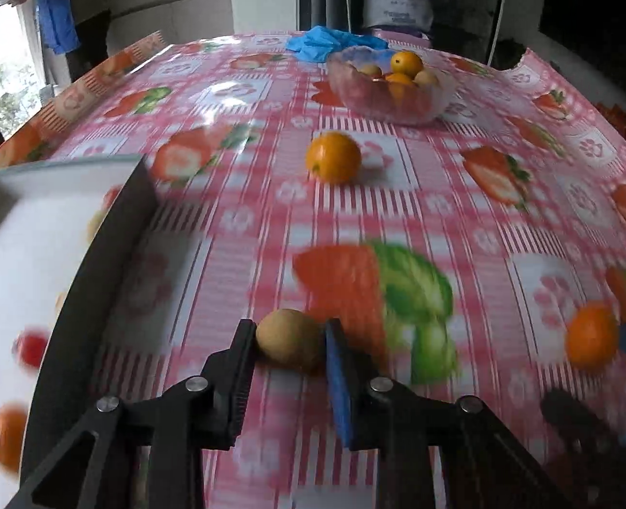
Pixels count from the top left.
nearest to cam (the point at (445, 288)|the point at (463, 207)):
The point at (445, 288)
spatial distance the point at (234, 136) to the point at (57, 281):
6.7 in
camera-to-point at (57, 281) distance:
5.1 in
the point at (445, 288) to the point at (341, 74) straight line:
7.4 in
